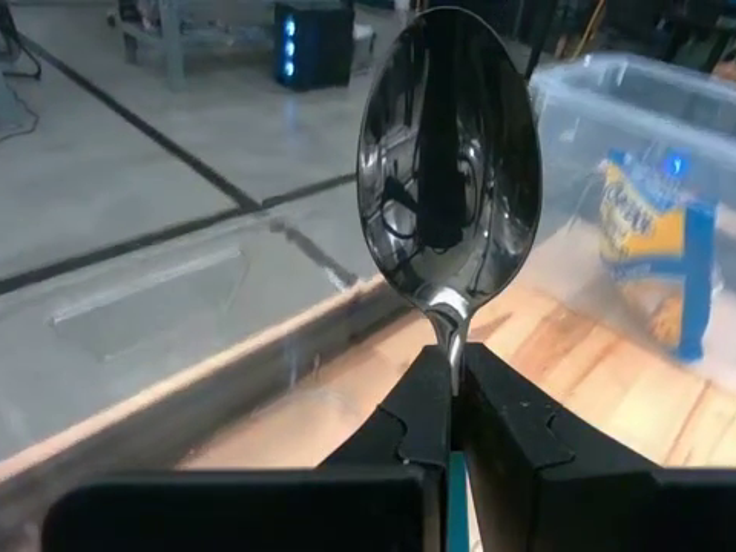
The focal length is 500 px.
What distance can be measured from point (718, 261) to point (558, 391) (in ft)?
0.403

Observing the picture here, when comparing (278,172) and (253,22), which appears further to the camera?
(253,22)

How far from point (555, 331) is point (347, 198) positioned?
196.5 centimetres

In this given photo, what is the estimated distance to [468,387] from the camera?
0.087 metres

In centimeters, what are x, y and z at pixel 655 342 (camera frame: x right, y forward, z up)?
(20.1, 32.8, -4.7)

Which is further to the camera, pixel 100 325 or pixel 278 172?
pixel 278 172

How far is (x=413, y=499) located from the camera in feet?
0.113

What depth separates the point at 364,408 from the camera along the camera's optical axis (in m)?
0.270

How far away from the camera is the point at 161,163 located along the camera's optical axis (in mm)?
2314

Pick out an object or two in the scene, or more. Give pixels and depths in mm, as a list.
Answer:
- blue-yellow packet (660, 244): 296 mm

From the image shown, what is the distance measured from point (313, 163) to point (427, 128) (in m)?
2.477

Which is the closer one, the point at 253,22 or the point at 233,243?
the point at 233,243

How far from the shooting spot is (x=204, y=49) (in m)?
3.376

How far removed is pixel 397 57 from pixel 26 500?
21.4 cm

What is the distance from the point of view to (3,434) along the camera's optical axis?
46.65 inches

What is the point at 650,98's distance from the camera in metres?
0.403

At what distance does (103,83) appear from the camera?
3016 mm

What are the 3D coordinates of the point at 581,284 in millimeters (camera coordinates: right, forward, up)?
(157, 350, -6)
